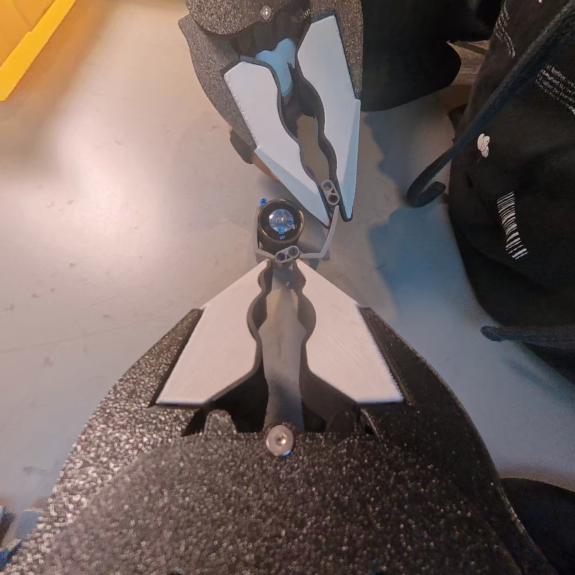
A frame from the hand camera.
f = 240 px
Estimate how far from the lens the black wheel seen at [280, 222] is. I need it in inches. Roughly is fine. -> 6 inches
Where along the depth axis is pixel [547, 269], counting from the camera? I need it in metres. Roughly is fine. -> 0.15 metres
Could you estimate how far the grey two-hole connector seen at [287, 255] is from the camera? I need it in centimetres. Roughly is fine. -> 15 centimetres
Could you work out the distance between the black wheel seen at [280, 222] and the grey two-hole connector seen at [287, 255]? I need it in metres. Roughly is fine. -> 0.02 metres
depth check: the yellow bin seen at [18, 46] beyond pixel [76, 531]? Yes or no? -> yes
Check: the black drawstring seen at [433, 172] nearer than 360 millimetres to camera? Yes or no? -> yes
